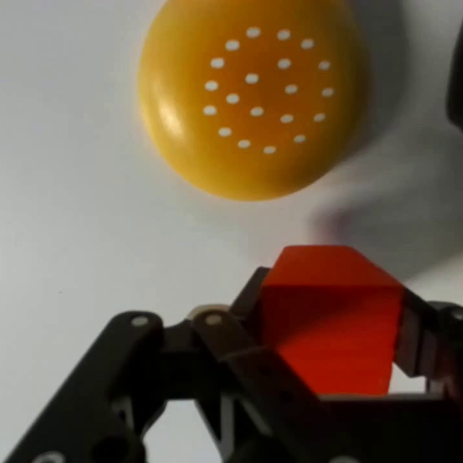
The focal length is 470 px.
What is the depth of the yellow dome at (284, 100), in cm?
14.2
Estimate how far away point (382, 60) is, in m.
0.15
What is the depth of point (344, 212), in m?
0.17
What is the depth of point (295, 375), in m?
0.10
